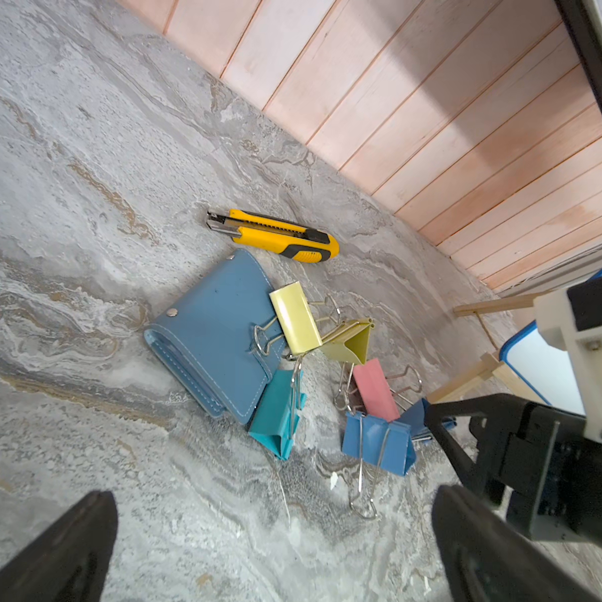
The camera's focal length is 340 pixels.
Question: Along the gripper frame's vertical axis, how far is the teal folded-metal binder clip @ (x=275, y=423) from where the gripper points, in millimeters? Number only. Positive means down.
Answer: 70

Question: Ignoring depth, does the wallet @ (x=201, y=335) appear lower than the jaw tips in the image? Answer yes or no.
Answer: no

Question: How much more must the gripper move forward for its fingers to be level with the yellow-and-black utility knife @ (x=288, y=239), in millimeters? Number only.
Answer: 234

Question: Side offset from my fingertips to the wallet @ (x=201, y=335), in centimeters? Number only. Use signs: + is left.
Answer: 4.4

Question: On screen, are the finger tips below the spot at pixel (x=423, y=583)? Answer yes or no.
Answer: no

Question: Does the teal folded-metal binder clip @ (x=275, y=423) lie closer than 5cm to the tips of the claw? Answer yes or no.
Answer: no

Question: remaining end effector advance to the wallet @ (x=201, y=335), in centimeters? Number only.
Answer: 11.1

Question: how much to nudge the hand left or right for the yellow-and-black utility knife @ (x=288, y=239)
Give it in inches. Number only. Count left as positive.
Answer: -0.5

